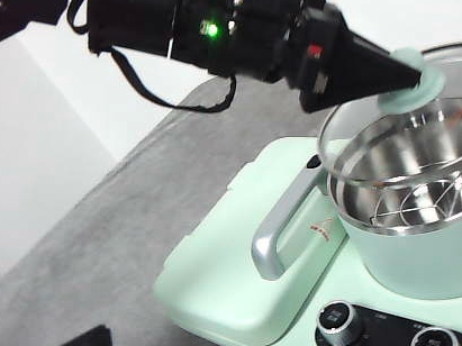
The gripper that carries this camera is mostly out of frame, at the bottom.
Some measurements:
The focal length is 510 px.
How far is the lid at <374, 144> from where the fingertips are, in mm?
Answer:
303 millimetres.
